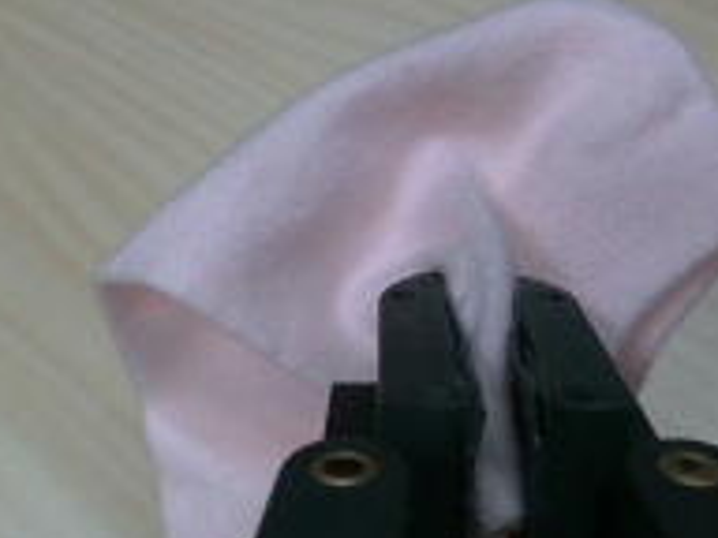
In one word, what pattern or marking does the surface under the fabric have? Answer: Woodgrain
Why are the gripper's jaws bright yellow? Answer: They're black, not yellow.
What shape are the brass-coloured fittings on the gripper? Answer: Round, like rings
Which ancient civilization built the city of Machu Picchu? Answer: Machu Picchu was built by the Inca civilization.
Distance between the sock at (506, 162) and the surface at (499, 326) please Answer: 2.3 cm
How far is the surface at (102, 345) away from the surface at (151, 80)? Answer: 8.3 cm
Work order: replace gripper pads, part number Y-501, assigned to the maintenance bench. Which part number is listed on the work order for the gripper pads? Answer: The part number listed is Y-501.
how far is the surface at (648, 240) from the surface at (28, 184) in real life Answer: 18.9 cm
